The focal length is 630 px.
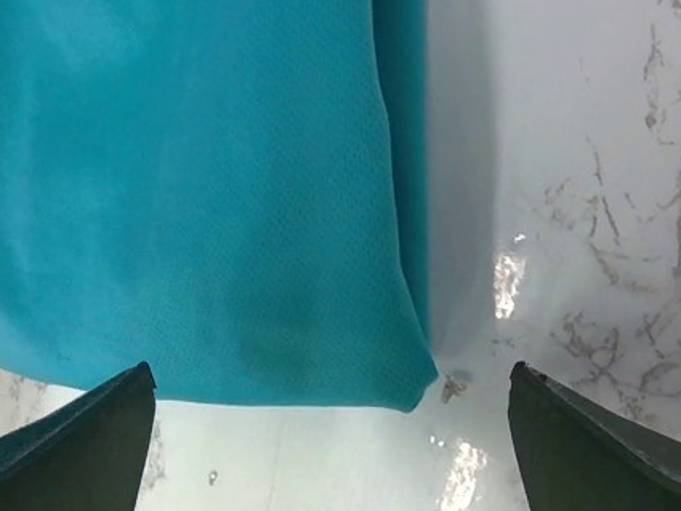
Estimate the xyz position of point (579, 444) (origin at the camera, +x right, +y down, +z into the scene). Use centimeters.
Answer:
(4.1, 3.2, 10.5)

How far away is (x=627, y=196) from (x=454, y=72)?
5.5 cm

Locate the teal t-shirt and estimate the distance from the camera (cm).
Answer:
(149, 151), 18.7 cm

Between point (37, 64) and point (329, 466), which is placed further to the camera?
point (37, 64)

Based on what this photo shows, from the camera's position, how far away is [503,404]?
0.16 meters

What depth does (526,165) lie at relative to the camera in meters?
0.16

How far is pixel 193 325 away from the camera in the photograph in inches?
6.83

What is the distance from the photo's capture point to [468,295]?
16.4 centimetres

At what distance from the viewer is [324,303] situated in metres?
0.16

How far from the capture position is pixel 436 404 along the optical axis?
17.0 cm

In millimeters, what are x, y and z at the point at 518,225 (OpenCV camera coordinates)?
(44, -7, 157)

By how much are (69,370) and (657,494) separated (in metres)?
0.18

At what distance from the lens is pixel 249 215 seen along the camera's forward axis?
164 millimetres

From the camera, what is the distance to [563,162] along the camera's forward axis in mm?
151

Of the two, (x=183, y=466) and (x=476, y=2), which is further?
(x=183, y=466)

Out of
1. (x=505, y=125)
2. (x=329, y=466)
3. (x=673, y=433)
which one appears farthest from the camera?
(x=329, y=466)

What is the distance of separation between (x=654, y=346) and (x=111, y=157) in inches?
6.36
